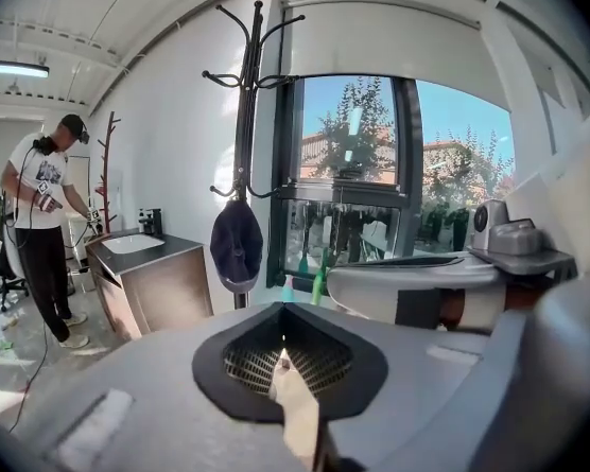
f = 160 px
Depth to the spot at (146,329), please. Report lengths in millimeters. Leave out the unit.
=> 474
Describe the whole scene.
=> A bright room with pale walls is seen through a wide-angle camera, with a grey gripper with a dark, mesh-like centre in the foreground. A dark coat rack with a dark blue cap hanging on it stands by a large window that looks out on trees and a building under a blue sky. On the left, a person in a white T-shirt and dark trousers stands near a wooden cabinet with a white sink.
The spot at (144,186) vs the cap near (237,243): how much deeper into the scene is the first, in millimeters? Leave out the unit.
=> 549
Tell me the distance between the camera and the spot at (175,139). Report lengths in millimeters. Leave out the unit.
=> 724
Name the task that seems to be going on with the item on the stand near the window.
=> Hanging a cap on a coat rack
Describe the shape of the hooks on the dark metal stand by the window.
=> They are thin, curved arms that bend outward and end in small round knobs.
